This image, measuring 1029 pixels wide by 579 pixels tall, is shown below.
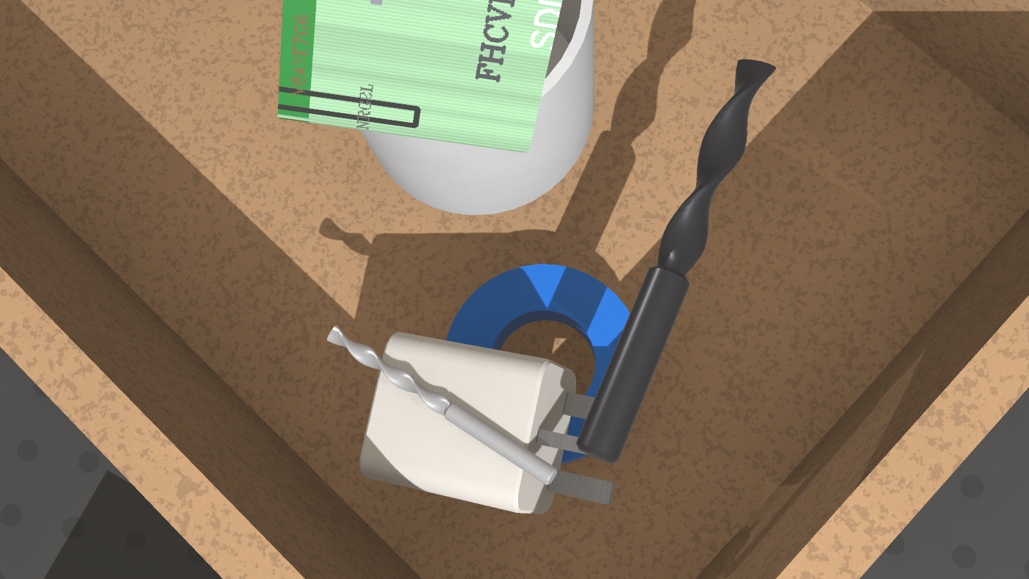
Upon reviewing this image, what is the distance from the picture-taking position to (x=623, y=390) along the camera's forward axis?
11.43 inches

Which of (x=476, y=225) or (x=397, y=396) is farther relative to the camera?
(x=476, y=225)

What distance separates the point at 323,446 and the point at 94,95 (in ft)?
0.480

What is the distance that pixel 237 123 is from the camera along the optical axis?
1.274 ft

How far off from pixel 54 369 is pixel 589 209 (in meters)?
0.179

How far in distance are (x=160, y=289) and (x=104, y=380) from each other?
129 millimetres

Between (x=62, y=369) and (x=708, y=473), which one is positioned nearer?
(x=62, y=369)

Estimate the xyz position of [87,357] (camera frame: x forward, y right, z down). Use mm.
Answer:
(256, -96, 15)

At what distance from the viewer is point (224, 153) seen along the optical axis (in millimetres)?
387

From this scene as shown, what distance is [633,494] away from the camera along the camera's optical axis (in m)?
0.357

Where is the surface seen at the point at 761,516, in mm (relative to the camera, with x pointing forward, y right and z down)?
(331, 72, 66)

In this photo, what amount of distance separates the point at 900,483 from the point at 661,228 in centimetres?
15.0

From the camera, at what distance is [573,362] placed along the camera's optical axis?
36.5cm

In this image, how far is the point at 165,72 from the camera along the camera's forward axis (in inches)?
15.50

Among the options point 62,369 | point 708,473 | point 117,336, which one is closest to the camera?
point 62,369

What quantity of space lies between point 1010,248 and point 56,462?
0.303 m

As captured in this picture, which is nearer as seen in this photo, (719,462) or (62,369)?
(62,369)

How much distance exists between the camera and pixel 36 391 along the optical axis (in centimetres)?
37.9

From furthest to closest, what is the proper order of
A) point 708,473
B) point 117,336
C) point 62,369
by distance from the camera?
1. point 708,473
2. point 117,336
3. point 62,369

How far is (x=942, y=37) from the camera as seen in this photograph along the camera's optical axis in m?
0.361

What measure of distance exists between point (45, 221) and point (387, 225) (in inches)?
4.20

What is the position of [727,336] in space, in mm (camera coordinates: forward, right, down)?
(363, 68, 15)

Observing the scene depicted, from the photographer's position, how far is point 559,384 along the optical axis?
1.042 feet
